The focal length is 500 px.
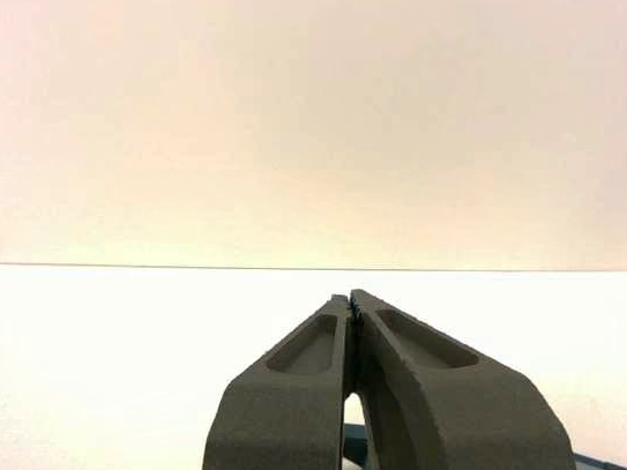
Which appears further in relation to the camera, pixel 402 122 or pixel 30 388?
pixel 402 122

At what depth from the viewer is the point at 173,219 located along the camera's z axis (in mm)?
719

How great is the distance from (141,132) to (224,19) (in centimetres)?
18.0

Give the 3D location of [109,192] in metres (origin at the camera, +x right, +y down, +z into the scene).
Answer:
(-0.280, -0.059, 0.686)

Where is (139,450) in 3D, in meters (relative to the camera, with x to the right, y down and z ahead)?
(-0.174, 0.217, 0.503)

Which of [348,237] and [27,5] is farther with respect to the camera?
[348,237]

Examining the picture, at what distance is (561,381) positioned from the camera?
2.113 feet

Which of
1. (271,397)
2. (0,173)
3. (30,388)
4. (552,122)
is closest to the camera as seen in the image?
(271,397)

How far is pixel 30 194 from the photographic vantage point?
0.67 meters

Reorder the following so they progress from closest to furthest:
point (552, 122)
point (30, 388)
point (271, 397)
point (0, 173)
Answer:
point (271, 397) → point (30, 388) → point (0, 173) → point (552, 122)

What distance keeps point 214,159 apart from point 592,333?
1.977 ft

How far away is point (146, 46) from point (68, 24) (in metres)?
0.09

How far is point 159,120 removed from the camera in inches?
25.29

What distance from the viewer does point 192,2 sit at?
1.886 ft

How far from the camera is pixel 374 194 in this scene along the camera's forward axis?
741 mm

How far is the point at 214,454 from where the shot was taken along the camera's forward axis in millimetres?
70

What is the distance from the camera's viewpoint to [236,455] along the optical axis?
70 millimetres

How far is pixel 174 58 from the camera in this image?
60.5cm

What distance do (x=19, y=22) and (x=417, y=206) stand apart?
568 millimetres

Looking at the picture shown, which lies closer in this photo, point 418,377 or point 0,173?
point 418,377

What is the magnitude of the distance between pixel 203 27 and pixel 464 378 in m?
0.59

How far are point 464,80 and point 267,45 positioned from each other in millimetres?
267

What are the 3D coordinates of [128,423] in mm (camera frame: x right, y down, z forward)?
(-194, 198, 527)
